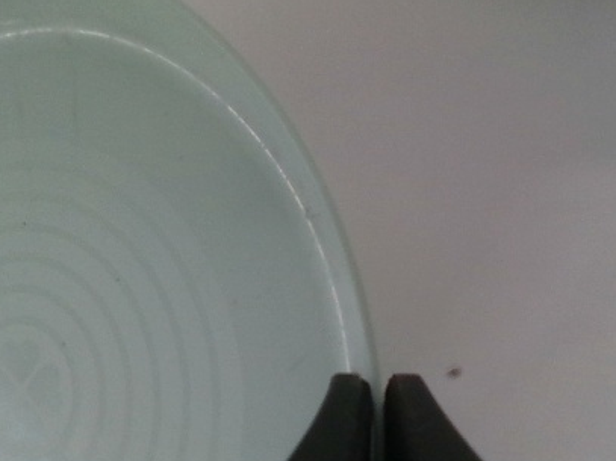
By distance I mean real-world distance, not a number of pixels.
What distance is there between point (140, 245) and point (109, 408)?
37 millimetres

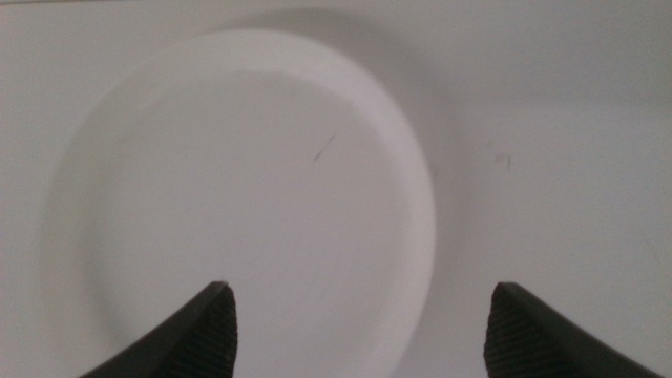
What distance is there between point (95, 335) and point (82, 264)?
37 millimetres

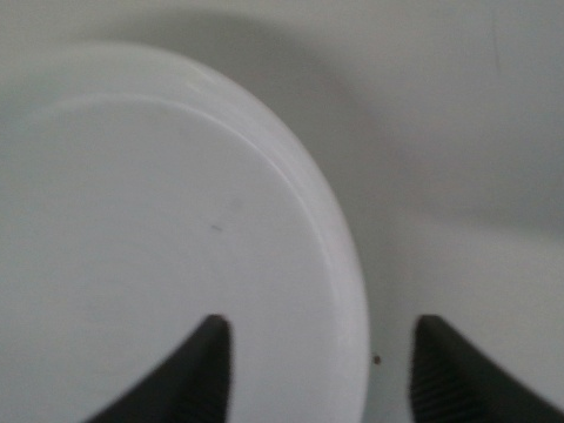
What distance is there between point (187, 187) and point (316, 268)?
59 millimetres

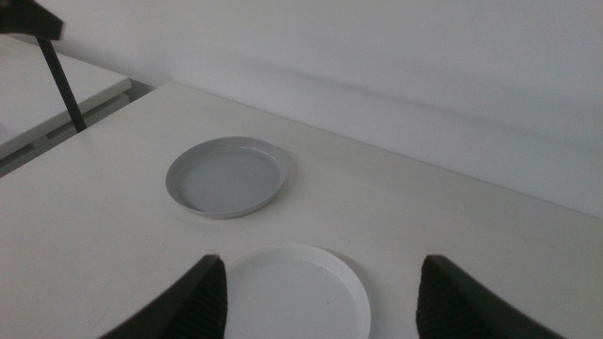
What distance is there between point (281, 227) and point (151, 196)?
208 millimetres

